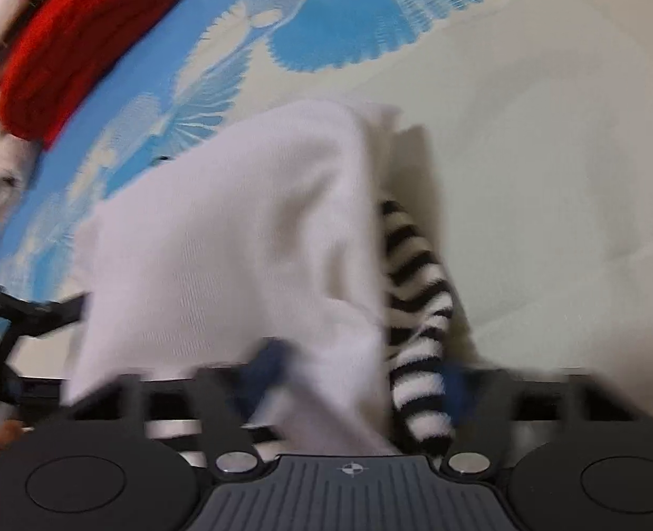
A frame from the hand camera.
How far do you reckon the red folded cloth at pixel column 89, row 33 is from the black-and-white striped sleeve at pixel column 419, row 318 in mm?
882 mm
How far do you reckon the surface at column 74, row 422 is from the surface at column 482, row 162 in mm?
190 mm
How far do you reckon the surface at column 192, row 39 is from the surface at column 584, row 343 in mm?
577 mm
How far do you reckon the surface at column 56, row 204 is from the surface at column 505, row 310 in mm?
750 mm
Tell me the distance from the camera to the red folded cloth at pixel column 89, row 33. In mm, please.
The red folded cloth at pixel column 89, row 33 sits about 617 mm away.
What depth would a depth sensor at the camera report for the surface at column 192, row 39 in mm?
It's roughly 476 mm from the lens.
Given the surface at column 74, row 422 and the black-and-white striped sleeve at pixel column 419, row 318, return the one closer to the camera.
That's the surface at column 74, row 422.
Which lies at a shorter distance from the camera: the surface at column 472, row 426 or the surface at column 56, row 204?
The surface at column 472, row 426 is in front.
